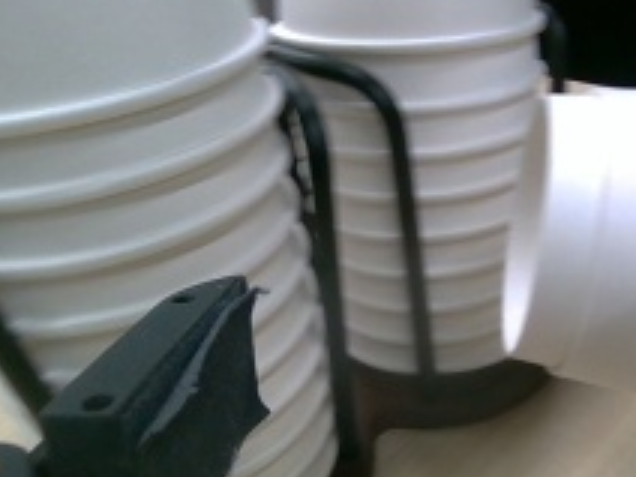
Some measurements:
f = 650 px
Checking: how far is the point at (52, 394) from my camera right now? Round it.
15 cm
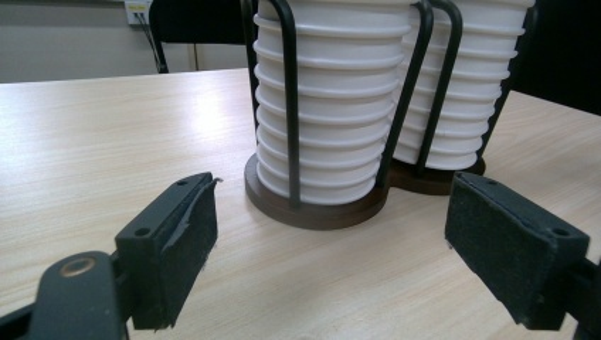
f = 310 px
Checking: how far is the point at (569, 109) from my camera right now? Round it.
44 cm
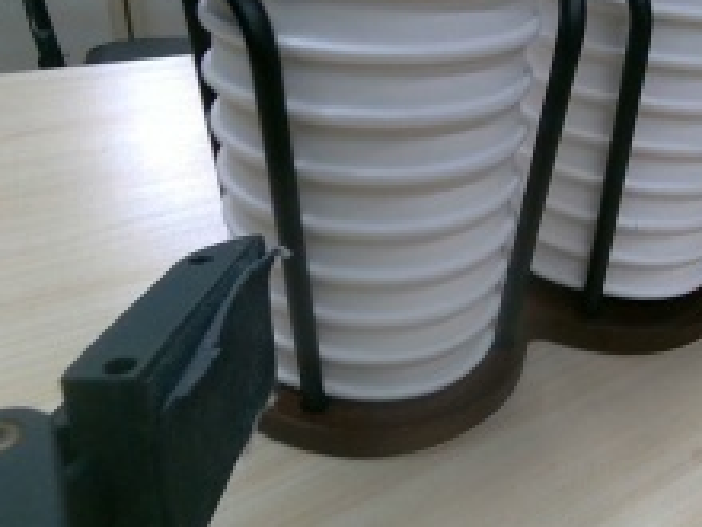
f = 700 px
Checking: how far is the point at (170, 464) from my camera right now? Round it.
7 cm
